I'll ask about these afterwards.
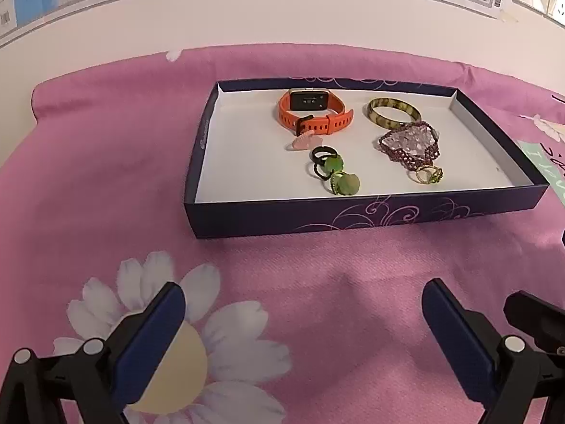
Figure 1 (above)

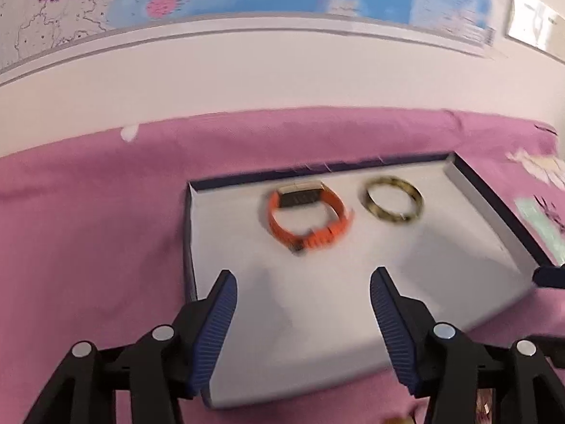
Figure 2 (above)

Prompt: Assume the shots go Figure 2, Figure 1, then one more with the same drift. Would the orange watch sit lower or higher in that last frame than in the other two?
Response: Higher

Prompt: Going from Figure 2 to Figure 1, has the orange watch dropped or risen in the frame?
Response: Risen

